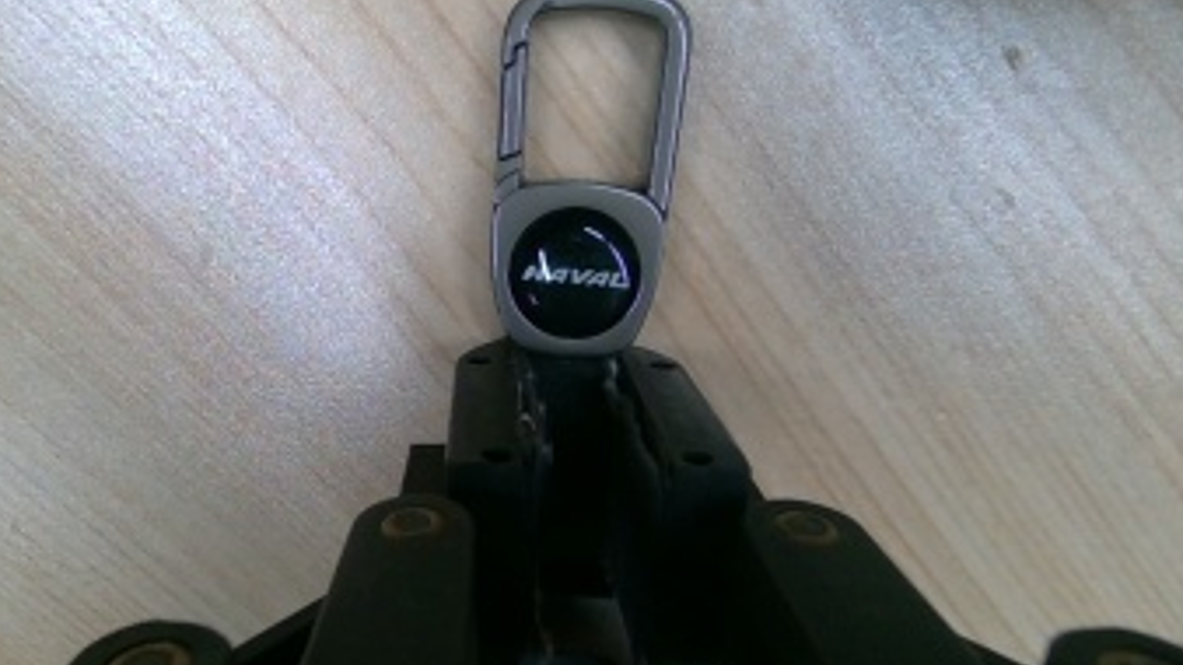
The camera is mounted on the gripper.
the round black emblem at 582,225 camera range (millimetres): 78
